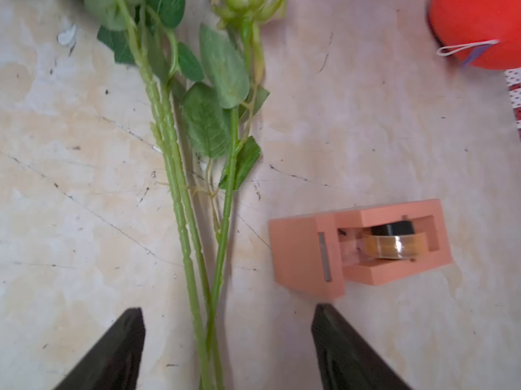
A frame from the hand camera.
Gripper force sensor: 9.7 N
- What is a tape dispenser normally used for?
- It holds a roll of sticky tape so that pieces can be pulled out and cut off.
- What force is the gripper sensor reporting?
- 9.7 N
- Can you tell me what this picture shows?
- It shows a close view of a worn, light-coloured surface with leafy flower stems, a salmon-coloured holder with a roll of tape in it, part of a red object in a corner, and two dark gripper fingers at the bottom.
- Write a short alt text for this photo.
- Green flower stems and a tape dispenser lie on a pale, scuffed surface in front of a robot gripper.
